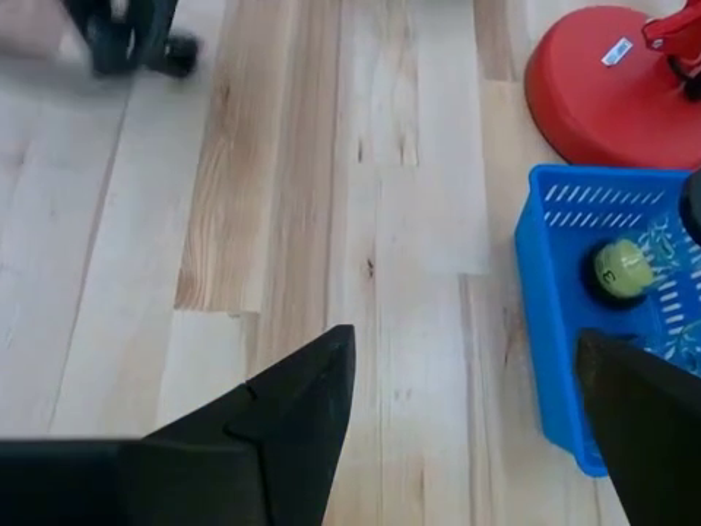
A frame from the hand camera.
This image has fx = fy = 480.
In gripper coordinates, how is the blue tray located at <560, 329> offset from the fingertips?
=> Shift 55 millimetres to the right, 53 millimetres down and 106 millimetres forward.
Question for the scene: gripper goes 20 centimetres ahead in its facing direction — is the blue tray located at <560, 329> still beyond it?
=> no
